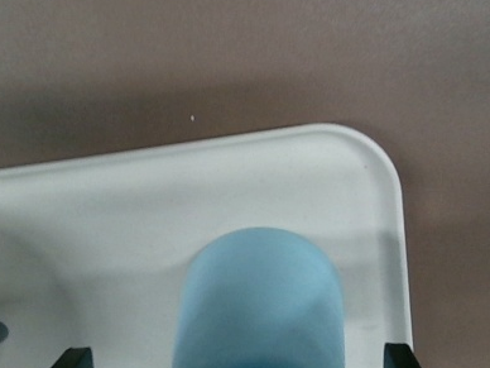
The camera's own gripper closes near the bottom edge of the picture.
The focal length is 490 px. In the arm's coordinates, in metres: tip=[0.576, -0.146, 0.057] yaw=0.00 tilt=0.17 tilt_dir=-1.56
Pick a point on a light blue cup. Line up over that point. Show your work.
Light blue cup: pixel (258, 359)
Where the gripper would land: (240, 353)
Offset right in the image ≈ 0.007 m
Offset up in the image ≈ 0.011 m
Image right, in the arm's axes = (cos(yaw), sin(yaw)) = (cos(0.00), sin(0.00)) = (1.000, 0.000)
Image up, in the arm's axes = (-sin(yaw), cos(yaw)) = (0.000, 1.000)
Move = offset right · image right + offset up · image up = 0.007 · (1.000, 0.000) + 0.011 · (0.000, 1.000) = (0.007, 0.011) m
New position = tip + move = (0.576, -0.146) + (0.007, 0.011) = (0.583, -0.135) m
Length of the move = √(0.007² + 0.011²) = 0.013 m
Already lined up (within 0.02 m)? 0.013 < 0.02, so yes
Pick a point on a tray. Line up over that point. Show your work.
Tray: pixel (75, 251)
Where the gripper would land: (240, 353)
Offset right in the image ≈ -0.078 m
Offset up in the image ≈ 0.011 m
Image right, in the arm's axes = (cos(yaw), sin(yaw)) = (cos(0.00), sin(0.00)) = (1.000, 0.000)
Image up, in the arm's axes = (-sin(yaw), cos(yaw)) = (0.000, 1.000)
Move = offset right · image right + offset up · image up = -0.078 · (1.000, 0.000) + 0.011 · (0.000, 1.000) = (-0.078, 0.011) m
New position = tip + move = (0.576, -0.146) + (-0.078, 0.011) = (0.498, -0.135) m
Length of the move = √((-0.078)² + 0.011²) = 0.079 m
Already lined up (within 0.02 m)? 0.079 ≥ 0.02, so no
